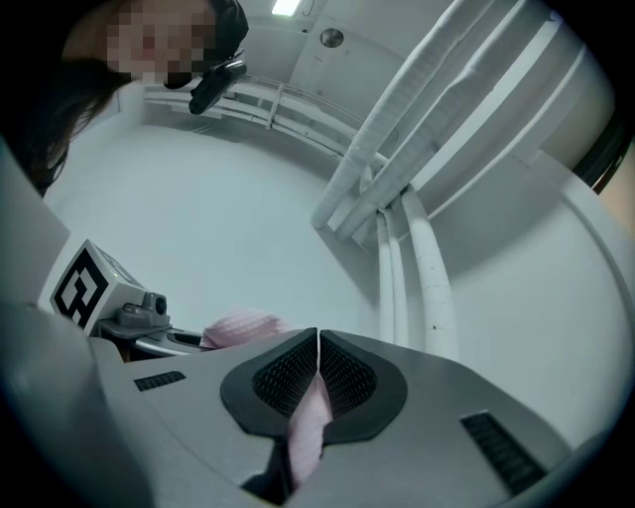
Q1. Tell me the distance from the viewpoint to pixel (292, 148). Give it in centimetres.
A1. 150.6cm

Q2. How much more depth does pixel (321, 228) have than pixel (365, 160)? Give it in centimetres.
A2. 40.5cm

Q3. Depth reading at pixel (440, 236)? Give it in centimetres.
A3. 63.8cm

Q4. Tell me the distance from the camera to pixel (253, 175). Give it in centimetres.
A4. 101.8cm

Q5. Estimate the real-world distance between pixel (398, 245) and pixel (365, 160). Give it in centimetres.
A5. 42.1cm

Q6. depth of pixel (304, 212)
Give it in centimetres.
A6. 103.1cm

Q7. How far back from the lens is pixel (398, 245)? Give it in centimetres.
A7. 60.8cm

